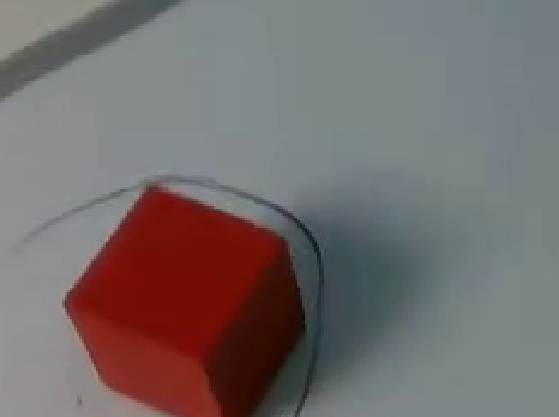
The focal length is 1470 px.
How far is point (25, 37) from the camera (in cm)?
57.7
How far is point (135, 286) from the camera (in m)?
0.439
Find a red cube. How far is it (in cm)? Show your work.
Location: (183, 310)
Endpoints: (94, 261), (285, 357)
Size in pixels = sqrt((285 - 94)**2 + (357 - 261)**2) = 214 px
Actual size ~ 6.8 cm
Depth = focal length * actual size / size in pixels = 1470 * 6.8 / 214 = 46.7 cm
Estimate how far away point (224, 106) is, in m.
0.550
